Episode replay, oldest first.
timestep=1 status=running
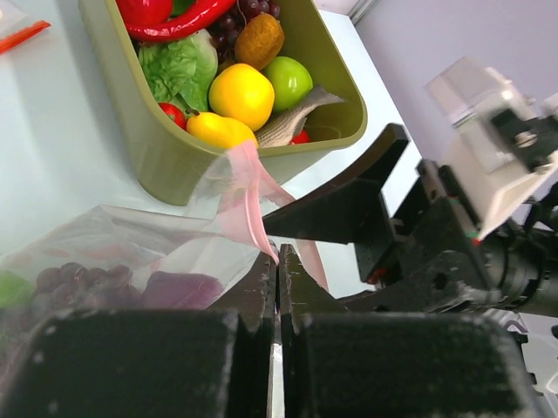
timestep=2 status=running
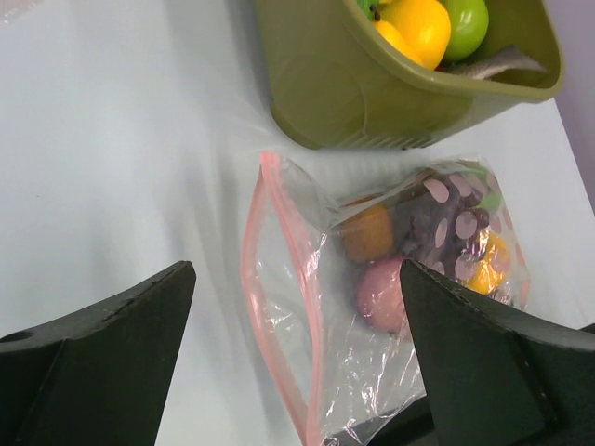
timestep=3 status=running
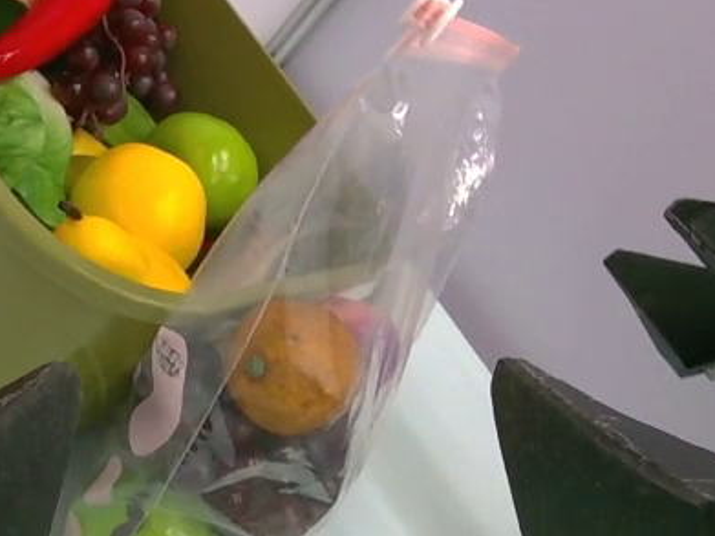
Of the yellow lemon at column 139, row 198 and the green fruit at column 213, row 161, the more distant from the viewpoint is the green fruit.
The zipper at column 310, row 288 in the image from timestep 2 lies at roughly 248 millimetres from the camera.
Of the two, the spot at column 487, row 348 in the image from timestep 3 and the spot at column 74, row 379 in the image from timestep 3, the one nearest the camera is the spot at column 74, row 379 in the image from timestep 3.
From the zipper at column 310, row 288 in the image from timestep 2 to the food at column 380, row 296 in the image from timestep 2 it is 113 millimetres.
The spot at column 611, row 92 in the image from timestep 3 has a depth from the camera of 780 millimetres.
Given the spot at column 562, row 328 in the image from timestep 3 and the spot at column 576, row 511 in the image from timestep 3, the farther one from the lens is the spot at column 562, row 328 in the image from timestep 3.
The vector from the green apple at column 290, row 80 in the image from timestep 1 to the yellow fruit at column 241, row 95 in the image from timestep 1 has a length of 87 millimetres.
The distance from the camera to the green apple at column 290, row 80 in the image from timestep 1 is 438 millimetres.
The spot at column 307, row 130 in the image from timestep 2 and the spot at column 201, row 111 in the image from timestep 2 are 102 millimetres apart.
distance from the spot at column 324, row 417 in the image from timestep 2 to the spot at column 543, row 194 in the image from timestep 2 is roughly 502 millimetres
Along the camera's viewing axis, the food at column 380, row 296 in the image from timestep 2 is 335 millimetres out.
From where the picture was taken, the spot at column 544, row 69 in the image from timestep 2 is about 349 millimetres away.
